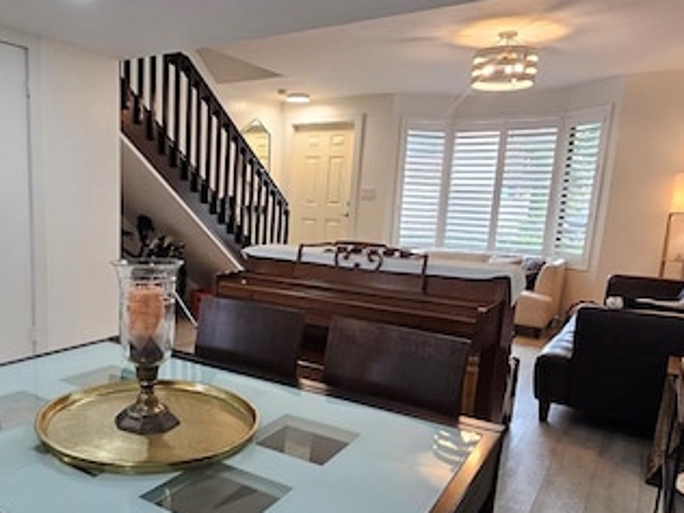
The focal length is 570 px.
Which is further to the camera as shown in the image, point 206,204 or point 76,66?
point 206,204

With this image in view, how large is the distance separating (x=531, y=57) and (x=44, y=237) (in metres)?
3.65

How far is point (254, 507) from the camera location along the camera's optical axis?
0.99 metres

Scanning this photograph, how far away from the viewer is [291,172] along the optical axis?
7725mm

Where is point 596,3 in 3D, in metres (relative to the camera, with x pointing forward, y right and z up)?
(3.94, 1.46, 1.50)

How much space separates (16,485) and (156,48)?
322cm

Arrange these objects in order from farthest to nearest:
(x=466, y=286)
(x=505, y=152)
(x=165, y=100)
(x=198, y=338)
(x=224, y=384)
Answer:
(x=505, y=152) → (x=165, y=100) → (x=466, y=286) → (x=198, y=338) → (x=224, y=384)

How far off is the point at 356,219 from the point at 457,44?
2.75 meters

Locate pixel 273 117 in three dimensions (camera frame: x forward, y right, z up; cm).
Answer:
(761, -98, 179)

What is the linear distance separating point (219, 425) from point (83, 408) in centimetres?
37

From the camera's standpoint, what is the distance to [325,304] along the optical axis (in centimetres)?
320

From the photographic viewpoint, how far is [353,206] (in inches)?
284

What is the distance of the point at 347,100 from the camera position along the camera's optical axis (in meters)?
7.20

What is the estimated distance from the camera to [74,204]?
11.8 feet

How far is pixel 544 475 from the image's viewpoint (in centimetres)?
289

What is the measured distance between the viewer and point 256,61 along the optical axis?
211 inches

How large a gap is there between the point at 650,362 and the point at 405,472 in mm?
2548

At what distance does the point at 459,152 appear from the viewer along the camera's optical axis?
709cm

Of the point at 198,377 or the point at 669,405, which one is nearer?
the point at 198,377

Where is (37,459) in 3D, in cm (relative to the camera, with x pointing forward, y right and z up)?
(105, -64, -42)

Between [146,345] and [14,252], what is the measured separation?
2565mm

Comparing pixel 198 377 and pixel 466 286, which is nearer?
pixel 198 377

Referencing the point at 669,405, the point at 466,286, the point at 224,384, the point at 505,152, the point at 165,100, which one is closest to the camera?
the point at 224,384
